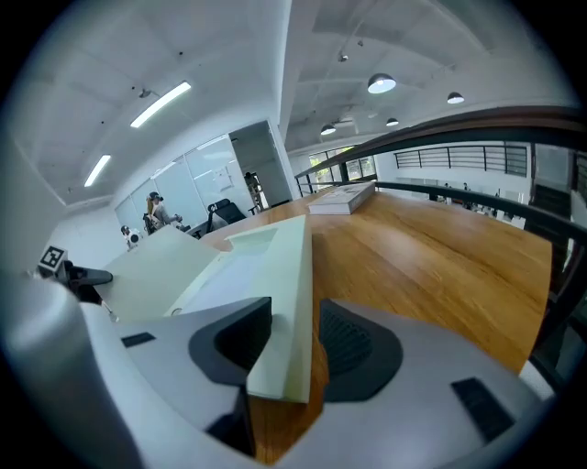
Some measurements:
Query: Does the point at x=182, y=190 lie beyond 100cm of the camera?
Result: Yes
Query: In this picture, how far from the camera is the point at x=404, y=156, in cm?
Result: 512.6cm
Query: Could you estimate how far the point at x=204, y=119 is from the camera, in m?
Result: 2.153m
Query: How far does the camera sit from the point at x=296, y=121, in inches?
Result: 175.8in
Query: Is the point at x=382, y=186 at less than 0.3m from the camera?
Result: No
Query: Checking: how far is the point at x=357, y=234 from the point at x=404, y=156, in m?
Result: 7.918m
